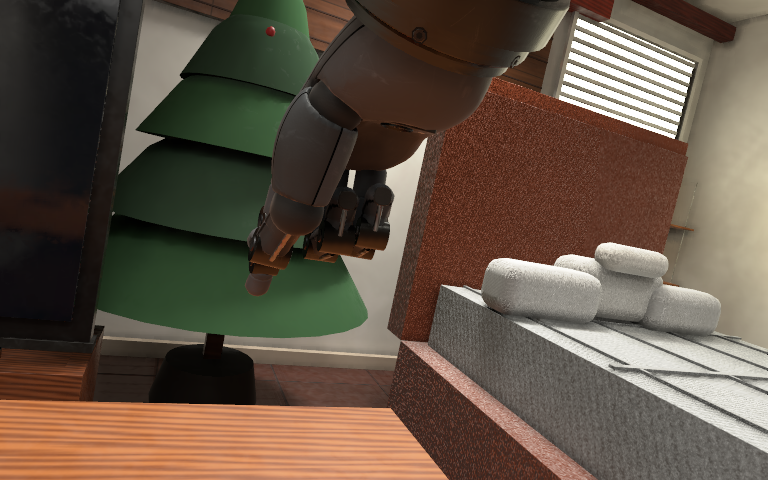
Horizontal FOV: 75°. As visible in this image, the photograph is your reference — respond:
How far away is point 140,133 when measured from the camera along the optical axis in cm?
260.1

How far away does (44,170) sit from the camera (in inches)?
50.79

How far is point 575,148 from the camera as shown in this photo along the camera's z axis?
2.663m

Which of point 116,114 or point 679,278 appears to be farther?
point 679,278

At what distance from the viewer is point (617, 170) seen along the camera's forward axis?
2.796m

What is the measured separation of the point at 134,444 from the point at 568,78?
139.53 inches

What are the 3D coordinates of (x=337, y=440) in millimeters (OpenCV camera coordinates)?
(-70, 303, 755)

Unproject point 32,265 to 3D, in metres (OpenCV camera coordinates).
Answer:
(-0.924, 0.067, 1.314)

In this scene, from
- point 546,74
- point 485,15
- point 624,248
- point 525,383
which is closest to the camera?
point 485,15

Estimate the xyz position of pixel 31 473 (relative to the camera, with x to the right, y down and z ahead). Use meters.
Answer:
(-0.387, 0.256, 0.548)

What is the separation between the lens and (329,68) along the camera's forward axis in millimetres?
153

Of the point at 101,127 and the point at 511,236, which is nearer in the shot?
the point at 101,127

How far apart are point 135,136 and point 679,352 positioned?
2723mm

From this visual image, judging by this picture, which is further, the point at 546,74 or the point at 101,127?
the point at 546,74

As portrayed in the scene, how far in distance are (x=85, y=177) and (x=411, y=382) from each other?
156.6 centimetres

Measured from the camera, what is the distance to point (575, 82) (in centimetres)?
350.7

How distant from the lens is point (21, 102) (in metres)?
1.249

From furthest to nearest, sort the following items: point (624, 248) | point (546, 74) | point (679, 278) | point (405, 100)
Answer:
point (679, 278), point (546, 74), point (624, 248), point (405, 100)

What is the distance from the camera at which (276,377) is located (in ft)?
9.272

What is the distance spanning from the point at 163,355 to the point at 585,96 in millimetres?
3229

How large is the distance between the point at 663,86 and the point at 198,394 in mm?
3818

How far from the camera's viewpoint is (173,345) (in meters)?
2.772

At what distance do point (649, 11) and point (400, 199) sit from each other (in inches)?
94.63
